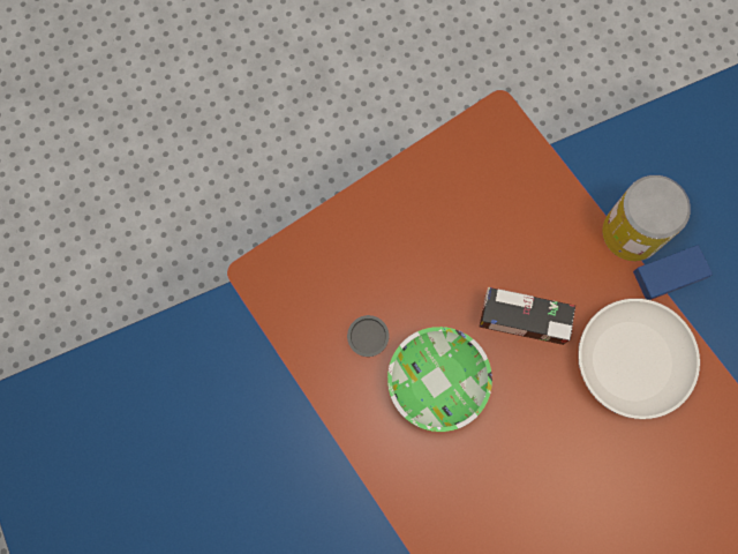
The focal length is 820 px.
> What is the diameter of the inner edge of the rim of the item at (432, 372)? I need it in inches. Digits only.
4.3
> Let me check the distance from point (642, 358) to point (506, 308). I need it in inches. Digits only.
7.0
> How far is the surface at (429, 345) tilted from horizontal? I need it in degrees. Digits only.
48
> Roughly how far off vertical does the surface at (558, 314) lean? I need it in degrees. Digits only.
90
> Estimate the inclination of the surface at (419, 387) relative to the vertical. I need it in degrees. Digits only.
89
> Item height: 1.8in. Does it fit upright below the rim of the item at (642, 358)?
No.
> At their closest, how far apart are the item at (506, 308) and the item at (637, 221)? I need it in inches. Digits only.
3.6
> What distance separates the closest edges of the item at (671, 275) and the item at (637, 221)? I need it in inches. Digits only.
0.3
